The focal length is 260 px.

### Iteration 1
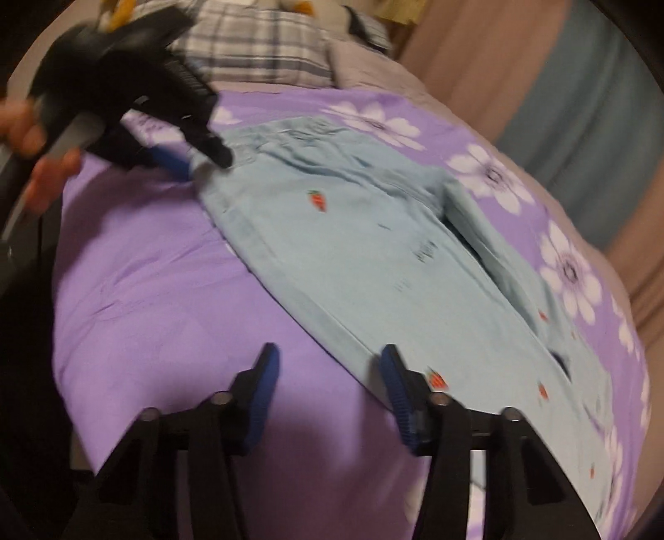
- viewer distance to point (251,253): 16 centimetres.

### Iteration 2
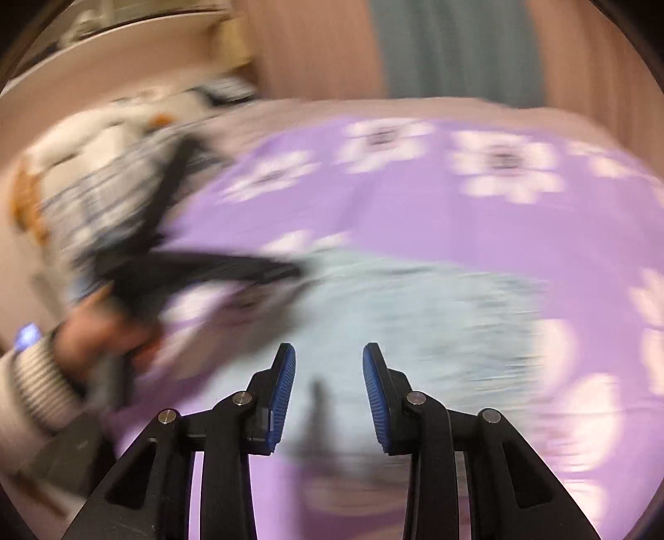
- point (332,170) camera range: 55 centimetres.
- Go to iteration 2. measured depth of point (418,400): 7 centimetres.
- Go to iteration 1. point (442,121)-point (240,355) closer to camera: Point (240,355).
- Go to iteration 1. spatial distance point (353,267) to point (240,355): 10 centimetres.
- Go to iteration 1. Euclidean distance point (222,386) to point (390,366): 8 centimetres.
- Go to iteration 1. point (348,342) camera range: 14 centimetres.
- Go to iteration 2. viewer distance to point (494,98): 77 centimetres.
